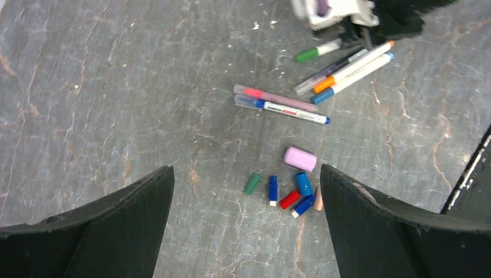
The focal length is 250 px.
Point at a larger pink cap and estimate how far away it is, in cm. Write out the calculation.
Pixel: (299, 158)
Edge pixels: (285, 153), (315, 165)
Span in pixels = √((315 − 285)² + (165 − 153)²) = 32 px
True span ≈ 4.2 cm
Distance = focal length × true span ÷ span in pixels = 250 × 4.2 ÷ 32 = 32.8 cm
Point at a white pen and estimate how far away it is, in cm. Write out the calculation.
Pixel: (244, 101)
Edge pixels: (234, 99), (329, 120)
Span in pixels = √((329 − 234)² + (120 − 99)²) = 97 px
True span ≈ 13.5 cm
Distance = focal length × true span ÷ span in pixels = 250 × 13.5 ÷ 97 = 34.8 cm
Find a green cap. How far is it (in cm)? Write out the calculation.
Pixel: (255, 179)
Edge pixels: (246, 194), (258, 174)
Span in pixels = √((258 − 246)² + (194 − 174)²) = 23 px
True span ≈ 3.3 cm
Distance = focal length × true span ÷ span in pixels = 250 × 3.3 ÷ 23 = 35.9 cm
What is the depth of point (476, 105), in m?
0.341
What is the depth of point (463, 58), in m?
0.339
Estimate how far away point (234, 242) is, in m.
0.362
